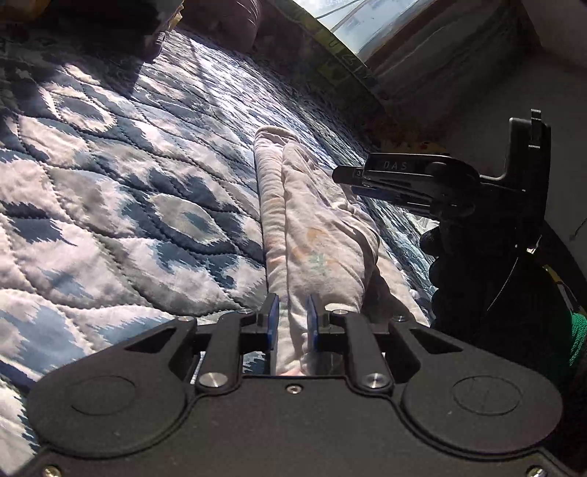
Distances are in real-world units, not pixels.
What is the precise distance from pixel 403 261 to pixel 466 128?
5.650ft

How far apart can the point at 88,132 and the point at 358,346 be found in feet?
0.712

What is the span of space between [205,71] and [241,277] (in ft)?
1.537

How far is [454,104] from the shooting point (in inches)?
64.63

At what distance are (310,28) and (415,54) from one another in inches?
27.97

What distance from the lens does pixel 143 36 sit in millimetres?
278

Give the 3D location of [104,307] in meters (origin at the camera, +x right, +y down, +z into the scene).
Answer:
(-0.088, 0.033, 0.101)

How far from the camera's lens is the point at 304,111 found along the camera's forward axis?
98.0 centimetres

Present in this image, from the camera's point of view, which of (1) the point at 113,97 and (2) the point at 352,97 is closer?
(1) the point at 113,97

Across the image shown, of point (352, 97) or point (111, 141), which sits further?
point (352, 97)

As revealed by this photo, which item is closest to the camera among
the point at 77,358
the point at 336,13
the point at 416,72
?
the point at 77,358

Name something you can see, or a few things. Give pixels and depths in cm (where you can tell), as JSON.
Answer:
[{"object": "small pale printed garment", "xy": [316, 235]}, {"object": "blue quilted bedspread", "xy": [109, 183], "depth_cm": 14.1}]

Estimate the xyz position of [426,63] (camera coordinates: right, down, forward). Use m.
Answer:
(0.890, -1.169, 1.421)

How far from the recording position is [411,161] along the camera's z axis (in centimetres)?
16.3

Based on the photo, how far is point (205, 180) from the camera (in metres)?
0.217

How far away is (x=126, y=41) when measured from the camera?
26.2 cm

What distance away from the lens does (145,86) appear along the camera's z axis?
248 mm

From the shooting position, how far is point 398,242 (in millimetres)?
602
